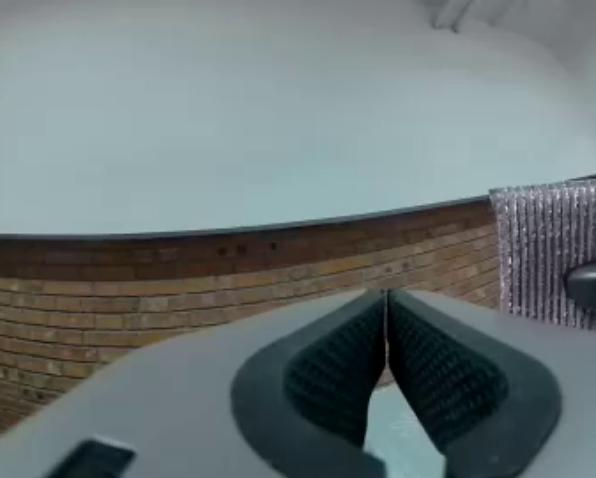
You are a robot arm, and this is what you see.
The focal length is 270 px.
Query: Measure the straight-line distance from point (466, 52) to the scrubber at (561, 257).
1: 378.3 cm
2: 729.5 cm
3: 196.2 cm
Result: 3
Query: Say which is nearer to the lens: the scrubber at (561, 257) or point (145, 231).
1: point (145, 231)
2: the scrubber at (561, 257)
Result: 2
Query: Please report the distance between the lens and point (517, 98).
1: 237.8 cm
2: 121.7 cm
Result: 2
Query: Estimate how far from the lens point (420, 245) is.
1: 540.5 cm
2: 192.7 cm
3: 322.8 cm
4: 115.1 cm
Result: 4
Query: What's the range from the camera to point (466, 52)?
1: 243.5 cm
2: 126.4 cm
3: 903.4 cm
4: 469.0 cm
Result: 2
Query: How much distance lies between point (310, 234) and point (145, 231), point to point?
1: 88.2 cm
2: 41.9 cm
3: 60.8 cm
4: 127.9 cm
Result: 3
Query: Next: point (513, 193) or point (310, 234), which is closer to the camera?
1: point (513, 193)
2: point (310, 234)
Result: 1
